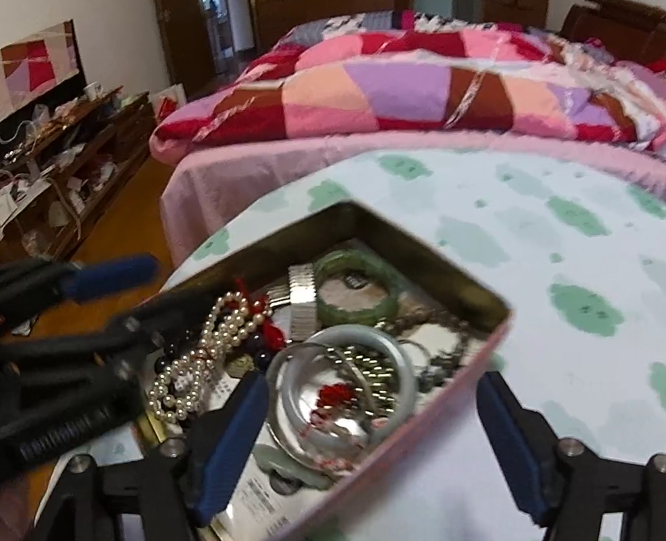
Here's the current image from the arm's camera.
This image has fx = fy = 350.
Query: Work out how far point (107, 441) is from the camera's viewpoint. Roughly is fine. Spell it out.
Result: Seventeen centimetres
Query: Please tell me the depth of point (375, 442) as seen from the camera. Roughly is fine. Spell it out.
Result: Sixteen centimetres
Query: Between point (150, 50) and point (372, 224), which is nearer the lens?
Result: Point (372, 224)
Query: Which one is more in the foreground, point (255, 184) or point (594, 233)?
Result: Point (594, 233)
